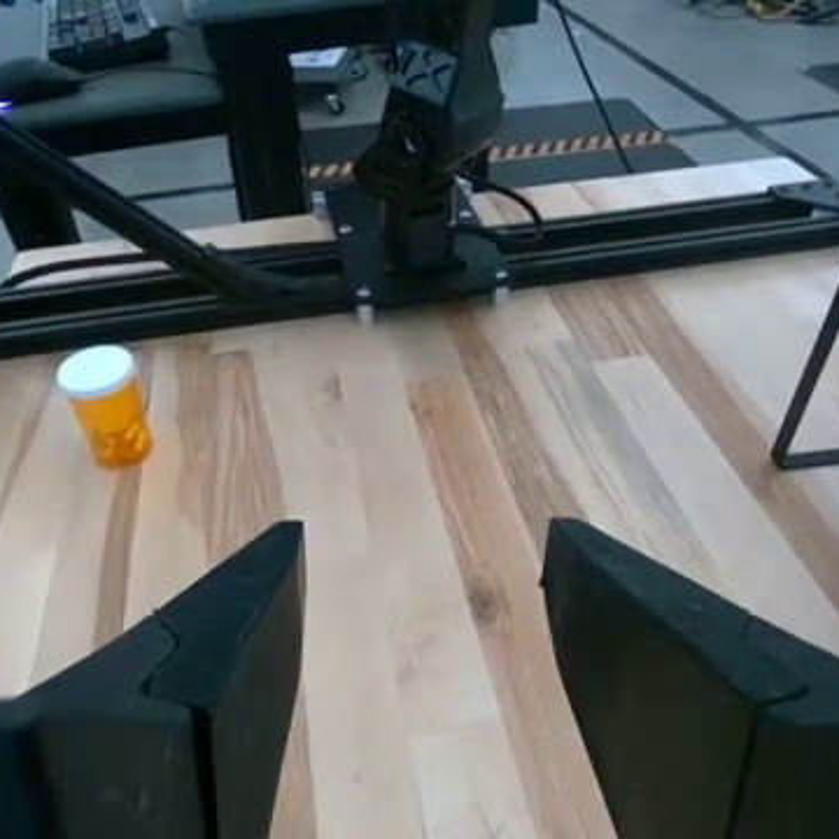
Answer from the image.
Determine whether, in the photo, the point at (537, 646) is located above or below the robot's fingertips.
Below.

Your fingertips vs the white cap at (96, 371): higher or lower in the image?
Lower.

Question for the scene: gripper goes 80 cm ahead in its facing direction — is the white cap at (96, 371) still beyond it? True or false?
False.

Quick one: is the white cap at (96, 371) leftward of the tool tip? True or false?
True.

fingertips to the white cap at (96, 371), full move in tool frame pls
Left by 16.8 cm, then down by 7.4 cm, then forward by 33.6 cm.

